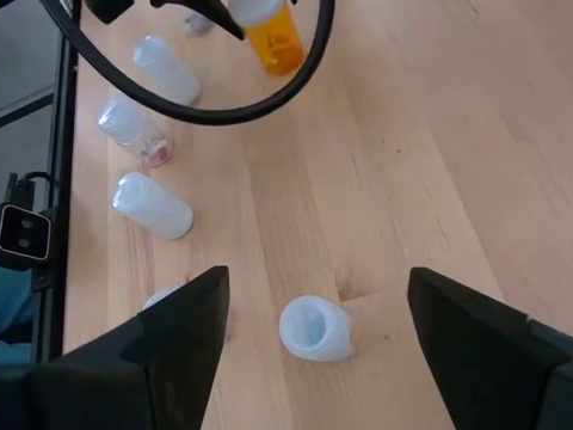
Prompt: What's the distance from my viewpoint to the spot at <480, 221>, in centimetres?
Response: 24.6

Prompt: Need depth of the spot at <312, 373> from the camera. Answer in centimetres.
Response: 24.7

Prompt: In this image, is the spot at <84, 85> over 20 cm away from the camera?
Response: Yep

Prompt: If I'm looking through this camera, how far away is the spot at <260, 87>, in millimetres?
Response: 347

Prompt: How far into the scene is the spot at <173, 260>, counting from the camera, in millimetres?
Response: 313

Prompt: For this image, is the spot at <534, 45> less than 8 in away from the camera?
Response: Nope

